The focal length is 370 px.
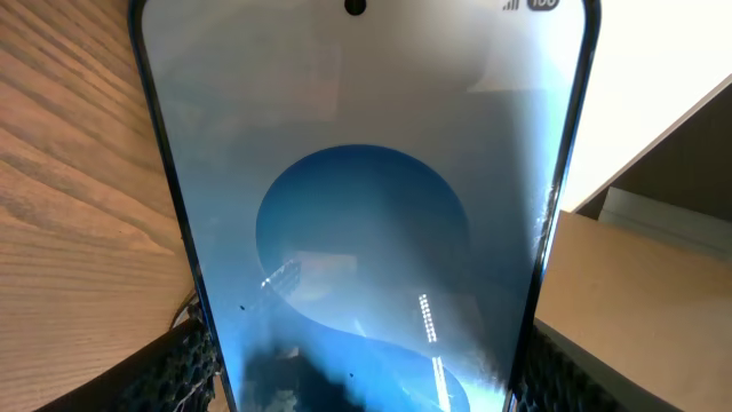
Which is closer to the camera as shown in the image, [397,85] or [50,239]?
[397,85]

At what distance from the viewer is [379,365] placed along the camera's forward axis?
8.8cm

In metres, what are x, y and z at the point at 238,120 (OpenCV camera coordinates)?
(-0.024, -0.016, 0.068)

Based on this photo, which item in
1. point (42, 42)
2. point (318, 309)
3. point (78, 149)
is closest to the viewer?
point (318, 309)

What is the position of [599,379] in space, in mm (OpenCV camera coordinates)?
(40, 30, 64)

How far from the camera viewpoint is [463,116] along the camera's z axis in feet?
0.22

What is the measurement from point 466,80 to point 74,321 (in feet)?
0.92

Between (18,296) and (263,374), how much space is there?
19.4cm

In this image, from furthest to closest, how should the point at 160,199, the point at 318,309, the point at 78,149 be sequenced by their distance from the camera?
the point at 160,199, the point at 78,149, the point at 318,309

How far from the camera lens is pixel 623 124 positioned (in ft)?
1.57

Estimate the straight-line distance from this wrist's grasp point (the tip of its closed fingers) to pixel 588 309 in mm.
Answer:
799

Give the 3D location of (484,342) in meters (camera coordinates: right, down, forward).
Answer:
(0.027, 0.031, 0.085)

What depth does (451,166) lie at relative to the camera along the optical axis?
0.07 metres

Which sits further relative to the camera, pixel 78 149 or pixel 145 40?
pixel 78 149

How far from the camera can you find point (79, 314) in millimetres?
233

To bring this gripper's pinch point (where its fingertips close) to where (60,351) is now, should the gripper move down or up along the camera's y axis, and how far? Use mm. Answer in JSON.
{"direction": "down", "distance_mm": 58}

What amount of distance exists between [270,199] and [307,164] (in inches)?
0.42

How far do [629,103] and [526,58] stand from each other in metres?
0.48

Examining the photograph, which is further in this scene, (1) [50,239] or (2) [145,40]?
(1) [50,239]

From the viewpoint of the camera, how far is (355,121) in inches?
2.66

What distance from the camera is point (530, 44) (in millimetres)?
61

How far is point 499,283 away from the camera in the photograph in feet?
0.26

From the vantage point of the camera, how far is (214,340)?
0.288 ft

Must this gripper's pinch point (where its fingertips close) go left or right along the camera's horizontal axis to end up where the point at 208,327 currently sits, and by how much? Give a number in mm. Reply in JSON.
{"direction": "left", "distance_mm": 37}

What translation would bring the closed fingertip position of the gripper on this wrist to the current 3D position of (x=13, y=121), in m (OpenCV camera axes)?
(-0.162, -0.072, 0.073)

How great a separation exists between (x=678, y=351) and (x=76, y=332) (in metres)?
0.90
